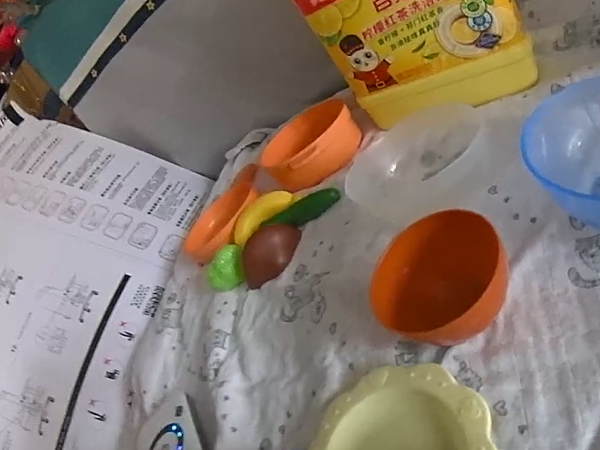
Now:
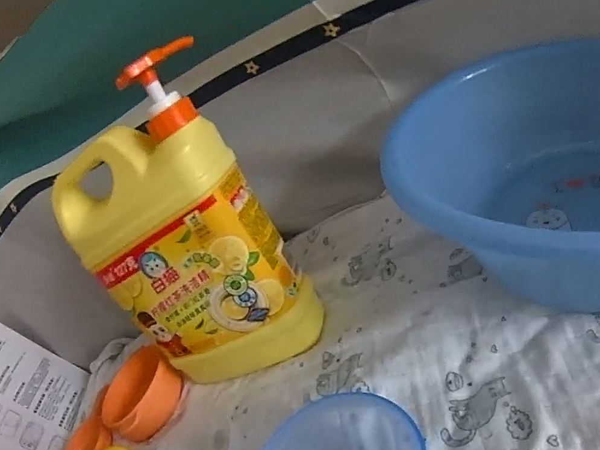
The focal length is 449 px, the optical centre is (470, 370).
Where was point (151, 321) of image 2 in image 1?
[357, 46]
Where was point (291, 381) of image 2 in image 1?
[518, 104]
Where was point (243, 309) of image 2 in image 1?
[474, 33]
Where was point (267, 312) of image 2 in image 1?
[498, 40]
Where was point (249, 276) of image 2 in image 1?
[489, 0]
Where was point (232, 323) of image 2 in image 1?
[457, 47]
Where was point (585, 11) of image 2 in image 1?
out of view
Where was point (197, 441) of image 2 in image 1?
[397, 164]
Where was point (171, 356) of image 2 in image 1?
[367, 92]
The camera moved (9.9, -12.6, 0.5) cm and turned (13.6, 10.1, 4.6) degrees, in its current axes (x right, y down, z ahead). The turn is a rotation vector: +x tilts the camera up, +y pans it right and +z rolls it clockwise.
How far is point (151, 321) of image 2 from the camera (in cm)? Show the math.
In image 1: (357, 46)
Lens distortion: too large to triangulate
Depth by eye ≈ 28.0 cm
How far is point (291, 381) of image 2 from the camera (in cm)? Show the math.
In image 1: (518, 104)
Lens distortion: too large to triangulate
Depth by eye ≈ 30.8 cm
